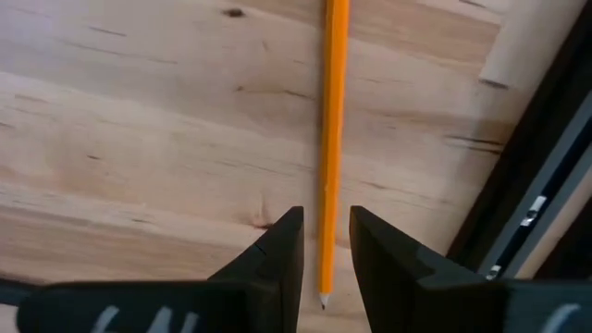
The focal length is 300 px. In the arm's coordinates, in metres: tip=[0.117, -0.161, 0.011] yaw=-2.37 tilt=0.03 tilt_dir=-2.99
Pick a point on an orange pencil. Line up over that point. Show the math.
Orange pencil: pixel (329, 139)
Spot straight below the gripper: (323, 184)
Offset right in the picture ≈ 0.003 m
Offset up in the picture ≈ 0.021 m
Picture right, in the arm's axes = (cos(yaw), sin(yaw)) = (cos(-2.37), sin(-2.37)) = (-0.717, -0.697)
Picture up, in the arm's axes = (-sin(yaw), cos(yaw)) = (0.697, -0.717)
Move = offset right × picture right + offset up × picture up = 0.003 × (-0.717, -0.697) + 0.021 × (0.697, -0.717) = (0.012, -0.017) m
New position = tip + move = (0.117, -0.161) + (0.012, -0.017) = (0.129, -0.178) m
Length of the move = √(0.012² + (-0.017)²) = 0.021 m
Lined up before the move (within 0.02 m)? 0.021 ≥ 0.02, so no
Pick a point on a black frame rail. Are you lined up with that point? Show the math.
Black frame rail: pixel (536, 185)
Spot straight below the gripper: (323, 184)
Offset right in the picture ≈ 0.088 m
Offset up in the picture ≈ 0.005 m
Picture right, in the arm's axes = (cos(yaw), sin(yaw)) = (cos(-2.37), sin(-2.37)) = (-0.717, -0.697)
Picture up, in the arm's axes = (-sin(yaw), cos(yaw)) = (0.697, -0.717)
Move = offset right × picture right + offset up × picture up = 0.088 × (-0.717, -0.697) + 0.005 × (0.697, -0.717) = (-0.060, -0.065) m
New position = tip + move = (0.117, -0.161) + (-0.060, -0.065) = (0.057, -0.226) m
Length of the move = √((-0.060)² + (-0.065)²) = 0.088 m
Lined up (within 0.02 m)? 0.088 ≥ 0.02, so no
